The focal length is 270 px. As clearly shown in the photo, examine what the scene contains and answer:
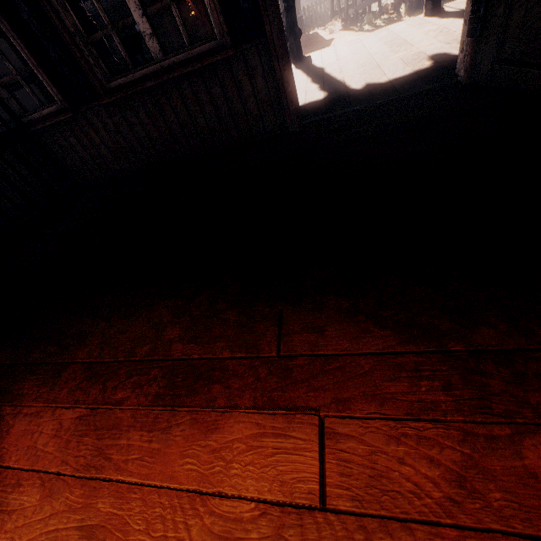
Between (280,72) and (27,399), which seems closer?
(27,399)

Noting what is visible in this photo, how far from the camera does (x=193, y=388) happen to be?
120cm

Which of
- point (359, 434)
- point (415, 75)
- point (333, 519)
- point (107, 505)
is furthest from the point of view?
point (415, 75)

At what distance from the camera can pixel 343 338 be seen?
115cm

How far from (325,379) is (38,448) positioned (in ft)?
4.33

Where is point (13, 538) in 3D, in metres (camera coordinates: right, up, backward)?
(-0.95, -0.99, -1.00)

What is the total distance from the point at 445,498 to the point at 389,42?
5780mm

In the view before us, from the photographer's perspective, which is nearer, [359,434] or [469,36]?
[359,434]

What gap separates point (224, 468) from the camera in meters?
0.94

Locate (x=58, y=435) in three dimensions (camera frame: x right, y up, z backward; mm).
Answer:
(-959, -748, -1225)

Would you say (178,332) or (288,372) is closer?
(288,372)

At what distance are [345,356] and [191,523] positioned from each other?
763mm

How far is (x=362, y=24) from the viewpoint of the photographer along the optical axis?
1152cm

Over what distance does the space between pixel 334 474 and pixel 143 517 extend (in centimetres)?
67

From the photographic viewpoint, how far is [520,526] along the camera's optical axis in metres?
0.68

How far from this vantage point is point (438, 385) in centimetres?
93

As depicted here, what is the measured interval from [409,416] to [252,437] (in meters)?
0.55

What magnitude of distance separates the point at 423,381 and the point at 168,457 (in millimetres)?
977

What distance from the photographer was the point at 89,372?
144 centimetres

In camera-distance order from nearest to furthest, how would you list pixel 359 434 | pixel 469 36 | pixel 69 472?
pixel 359 434 < pixel 69 472 < pixel 469 36

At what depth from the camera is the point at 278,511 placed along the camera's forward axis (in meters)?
0.83

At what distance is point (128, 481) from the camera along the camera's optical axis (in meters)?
1.00

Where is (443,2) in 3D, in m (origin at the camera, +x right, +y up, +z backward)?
(5.99, 9.27, -9.38)
